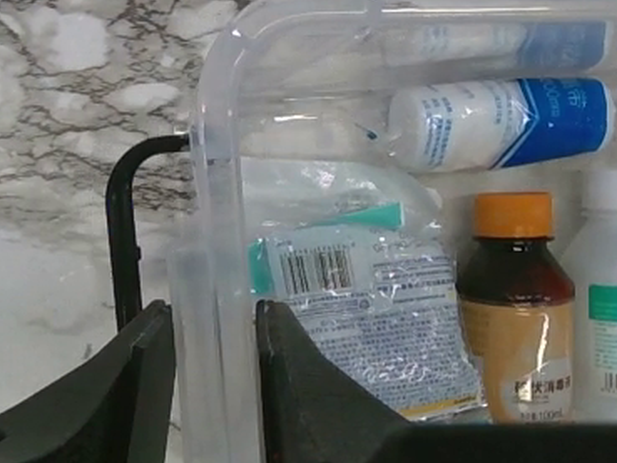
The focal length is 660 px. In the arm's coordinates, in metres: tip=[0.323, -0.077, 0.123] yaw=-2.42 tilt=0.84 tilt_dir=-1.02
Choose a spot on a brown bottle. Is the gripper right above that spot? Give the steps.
Brown bottle: pixel (517, 296)
Going straight down, the gripper lands at: (174, 267)
Gap right in the image ~ 0.125 m
Gap up in the image ~ -0.010 m
Image right, in the arm's axes = (cos(yaw), sin(yaw)) = (cos(-2.42), sin(-2.42)) = (-0.751, -0.661)
Image up, in the arm's axes = (-sin(yaw), cos(yaw)) = (0.661, -0.751)
Move = gap right * image right + gap up * image up = 0.125 * (-0.751, -0.661) + (-0.010) * (0.661, -0.751) = (-0.100, -0.075) m
Target = tip + move = (0.323, -0.077) + (-0.100, -0.075) = (0.223, -0.152) m
Distance to move = sqrt((-0.100)**2 + (-0.075)**2) = 0.125 m
Lined up (within 0.02 m)? 0.125 >= 0.02, so no
